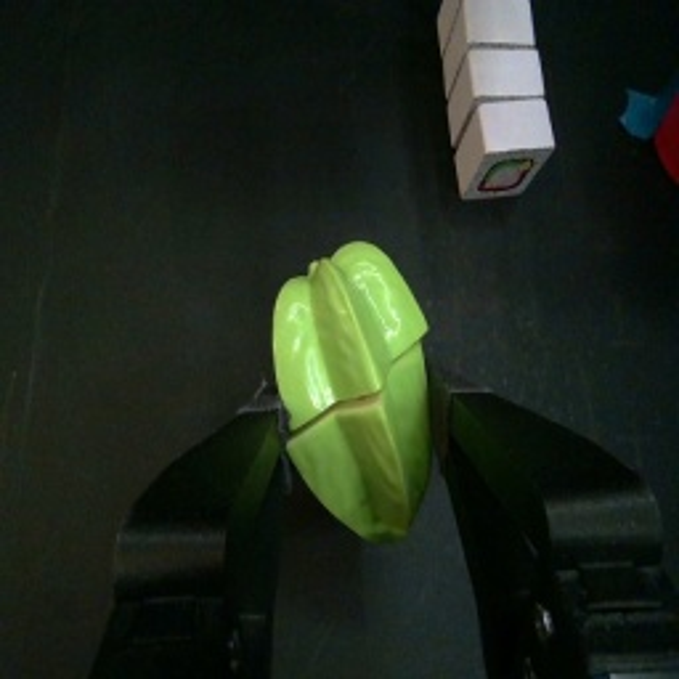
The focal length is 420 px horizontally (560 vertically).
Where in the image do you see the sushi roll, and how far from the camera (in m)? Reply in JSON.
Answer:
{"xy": [494, 91], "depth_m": 0.193}

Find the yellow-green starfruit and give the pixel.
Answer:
(351, 380)

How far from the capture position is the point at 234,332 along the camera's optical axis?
0.19 metres

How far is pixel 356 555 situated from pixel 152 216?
15.4 centimetres

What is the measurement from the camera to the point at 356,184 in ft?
0.71

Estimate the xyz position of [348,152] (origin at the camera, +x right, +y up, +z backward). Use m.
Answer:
(0.005, 0.074, -0.219)

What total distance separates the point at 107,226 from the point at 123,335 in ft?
0.14

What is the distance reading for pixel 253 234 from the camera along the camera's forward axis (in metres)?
0.20

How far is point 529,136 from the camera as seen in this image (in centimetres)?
19.1

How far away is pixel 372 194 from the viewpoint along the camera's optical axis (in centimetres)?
21.5

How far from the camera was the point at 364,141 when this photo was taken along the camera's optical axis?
0.22 meters

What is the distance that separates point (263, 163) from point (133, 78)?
7.9 centimetres

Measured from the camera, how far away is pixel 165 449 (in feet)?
0.60

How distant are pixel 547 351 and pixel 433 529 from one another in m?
0.09

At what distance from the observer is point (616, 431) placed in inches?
7.85

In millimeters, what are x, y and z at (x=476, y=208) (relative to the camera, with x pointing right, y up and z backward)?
(72, 52, -218)
